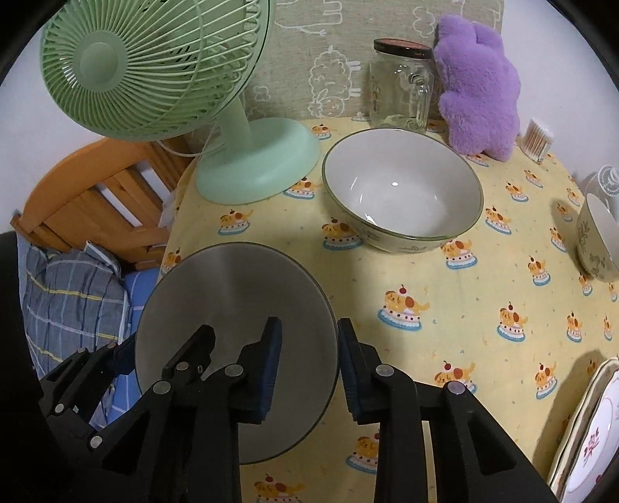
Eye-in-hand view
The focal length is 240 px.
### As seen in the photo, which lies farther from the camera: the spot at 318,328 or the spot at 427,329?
the spot at 427,329

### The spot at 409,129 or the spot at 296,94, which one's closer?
the spot at 409,129

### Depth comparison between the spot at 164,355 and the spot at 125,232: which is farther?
the spot at 125,232

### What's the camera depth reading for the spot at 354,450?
5.3 inches

